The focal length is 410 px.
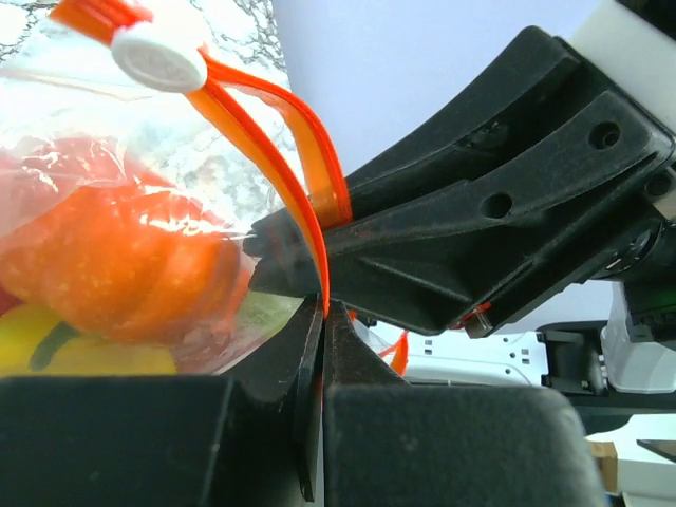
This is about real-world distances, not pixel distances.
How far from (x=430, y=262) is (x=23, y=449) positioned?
0.432 ft

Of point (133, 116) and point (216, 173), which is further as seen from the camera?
point (216, 173)

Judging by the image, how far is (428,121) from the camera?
5.70 inches

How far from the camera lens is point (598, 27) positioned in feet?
0.420

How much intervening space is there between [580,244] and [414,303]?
0.060 metres

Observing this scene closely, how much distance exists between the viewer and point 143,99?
38.1 cm

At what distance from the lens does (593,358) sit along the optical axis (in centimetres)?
42.4

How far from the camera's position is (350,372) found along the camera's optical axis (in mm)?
82

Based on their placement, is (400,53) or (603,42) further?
(400,53)

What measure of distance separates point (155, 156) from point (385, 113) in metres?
0.398

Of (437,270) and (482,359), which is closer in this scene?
(437,270)

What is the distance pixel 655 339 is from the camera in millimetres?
228

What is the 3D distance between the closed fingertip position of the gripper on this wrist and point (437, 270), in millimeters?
44

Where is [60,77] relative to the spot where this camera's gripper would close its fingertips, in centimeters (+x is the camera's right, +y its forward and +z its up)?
(-20.6, 16.1, 15.6)

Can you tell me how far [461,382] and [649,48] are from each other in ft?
1.258

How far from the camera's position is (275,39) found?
0.630 m

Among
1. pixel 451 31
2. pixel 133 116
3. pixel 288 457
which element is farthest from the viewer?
pixel 451 31

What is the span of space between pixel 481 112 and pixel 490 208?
35 mm

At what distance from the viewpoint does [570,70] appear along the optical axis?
129 mm

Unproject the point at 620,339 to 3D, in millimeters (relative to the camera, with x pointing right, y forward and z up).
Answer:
(234, 343, -68)

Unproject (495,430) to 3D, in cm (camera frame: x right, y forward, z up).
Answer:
(1.2, 3.1, -1.3)

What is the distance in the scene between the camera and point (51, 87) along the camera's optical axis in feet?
0.993

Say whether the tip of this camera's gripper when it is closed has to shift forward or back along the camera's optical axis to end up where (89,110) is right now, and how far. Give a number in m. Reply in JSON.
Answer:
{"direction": "forward", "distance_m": 0.181}

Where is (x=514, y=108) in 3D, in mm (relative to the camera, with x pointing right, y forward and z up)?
(56, 133, 49)

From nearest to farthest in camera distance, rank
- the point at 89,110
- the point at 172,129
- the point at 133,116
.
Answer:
the point at 89,110
the point at 133,116
the point at 172,129

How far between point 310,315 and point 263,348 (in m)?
0.027

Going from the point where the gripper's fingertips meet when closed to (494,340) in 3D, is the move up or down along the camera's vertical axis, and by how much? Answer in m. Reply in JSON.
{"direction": "down", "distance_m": 0.071}
